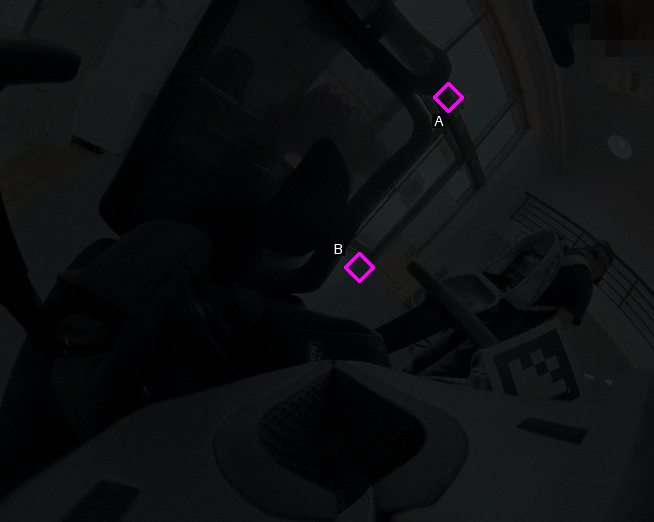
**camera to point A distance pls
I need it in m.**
2.2 metres

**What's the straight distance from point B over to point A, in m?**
2.8 metres

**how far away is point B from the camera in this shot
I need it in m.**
3.2 metres

